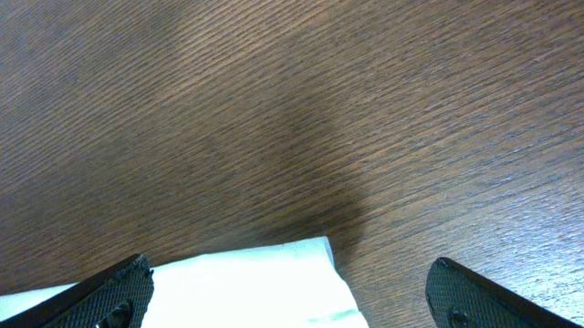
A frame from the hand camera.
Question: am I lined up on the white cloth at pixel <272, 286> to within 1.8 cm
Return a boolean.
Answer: False

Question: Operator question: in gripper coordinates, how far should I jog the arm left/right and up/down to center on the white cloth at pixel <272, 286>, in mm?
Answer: Move 8 mm to the left and 40 mm down.

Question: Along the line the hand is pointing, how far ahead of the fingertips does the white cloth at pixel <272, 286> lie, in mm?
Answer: Looks like 30 mm.

